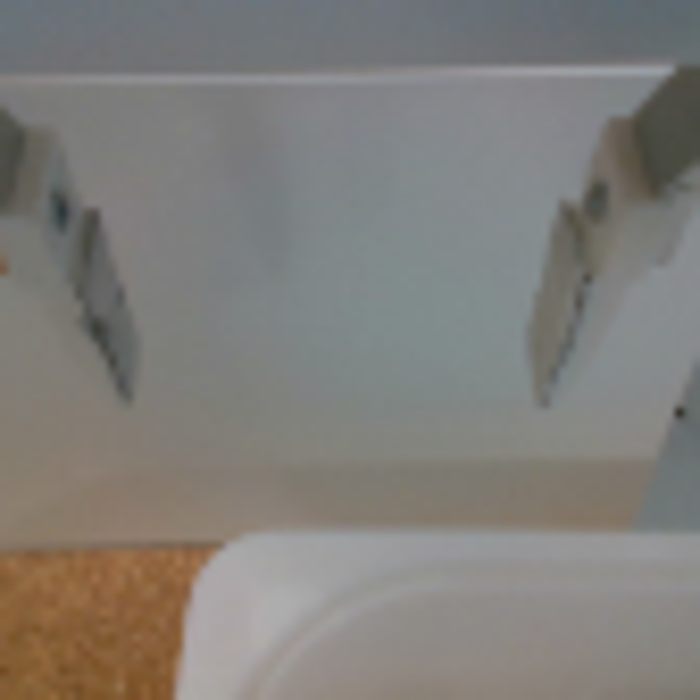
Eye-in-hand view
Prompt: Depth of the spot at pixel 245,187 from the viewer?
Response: The depth is 26 centimeters.

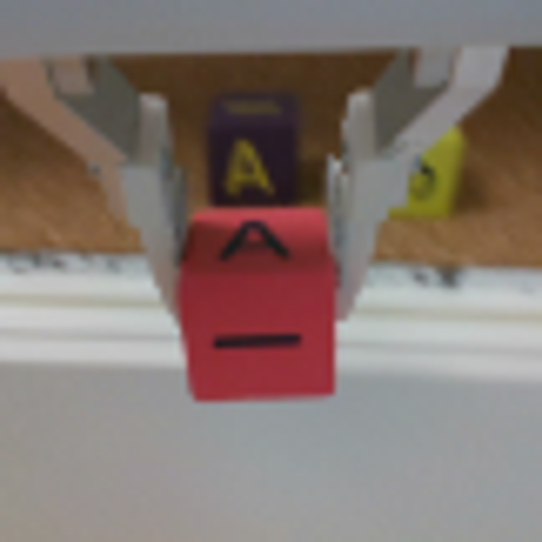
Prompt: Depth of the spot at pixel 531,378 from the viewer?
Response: The depth is 24 centimeters.

